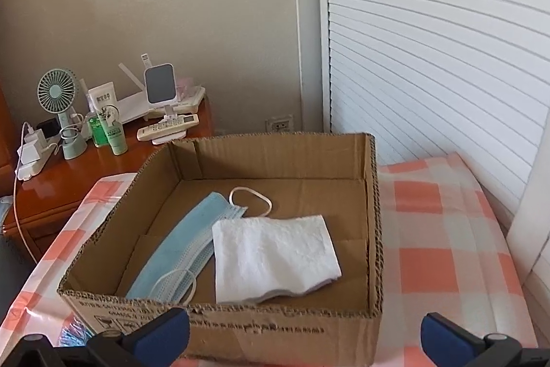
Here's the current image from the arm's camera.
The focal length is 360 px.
Is the white tissue @ (263, 257)'s width under 8.2 in? Yes.
What's the camera depth reading for the blue face mask in inches? Just the number. 12.3
Which is closer: the cardboard box, the wooden nightstand? cardboard box
